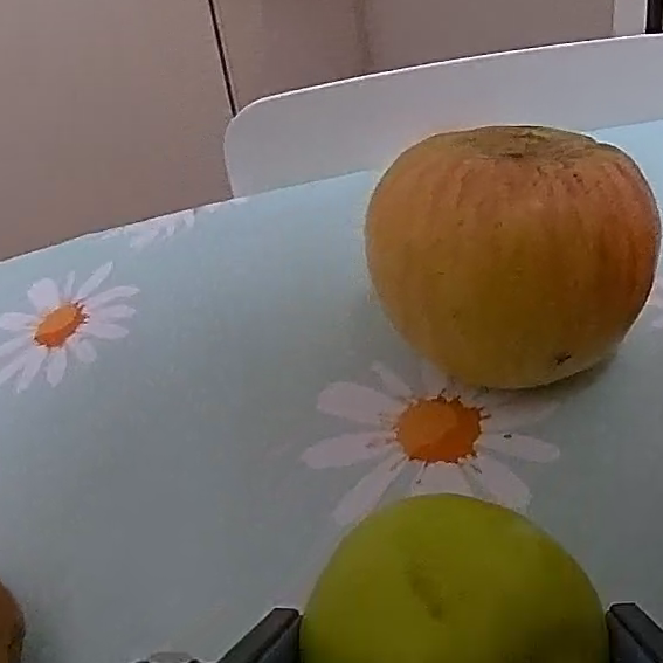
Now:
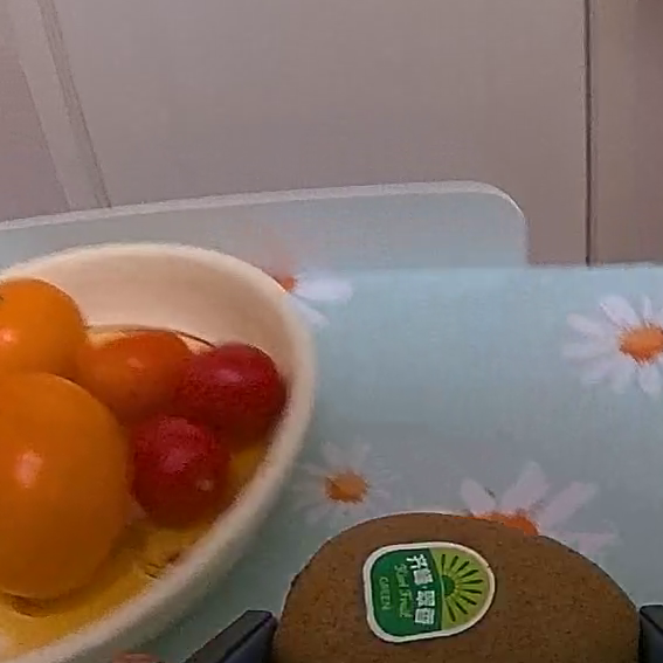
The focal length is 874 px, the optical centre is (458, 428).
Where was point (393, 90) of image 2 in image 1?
[24, 81]
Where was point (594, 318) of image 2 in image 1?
[21, 311]
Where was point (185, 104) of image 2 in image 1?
out of view
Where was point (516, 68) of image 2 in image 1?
[140, 30]
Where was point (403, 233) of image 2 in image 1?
out of view
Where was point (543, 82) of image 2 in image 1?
[170, 38]
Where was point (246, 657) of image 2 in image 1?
on the gripper
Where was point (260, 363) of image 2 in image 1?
out of view
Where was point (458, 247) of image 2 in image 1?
out of view
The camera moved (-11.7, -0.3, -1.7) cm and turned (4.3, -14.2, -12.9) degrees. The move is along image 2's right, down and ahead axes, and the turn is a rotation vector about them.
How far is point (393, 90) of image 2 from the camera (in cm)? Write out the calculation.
In image 1: (24, 81)
Lens distortion: too large to triangulate
Estimated depth ~ 115.8 cm
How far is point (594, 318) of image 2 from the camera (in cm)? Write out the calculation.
In image 1: (21, 311)
Lens distortion: too large to triangulate
Estimated depth ~ 31.1 cm
